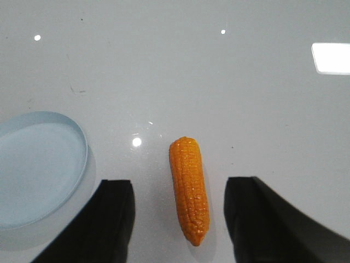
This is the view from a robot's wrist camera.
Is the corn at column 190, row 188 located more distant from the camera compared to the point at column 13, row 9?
No
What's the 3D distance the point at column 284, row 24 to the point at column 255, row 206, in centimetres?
Around 54.2 centimetres
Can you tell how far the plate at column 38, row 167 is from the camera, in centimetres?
Around 40.3 centimetres
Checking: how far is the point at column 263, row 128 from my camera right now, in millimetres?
Around 415 millimetres
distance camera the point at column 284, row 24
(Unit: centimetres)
Around 54.4 centimetres
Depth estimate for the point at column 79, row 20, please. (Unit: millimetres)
Around 598 millimetres
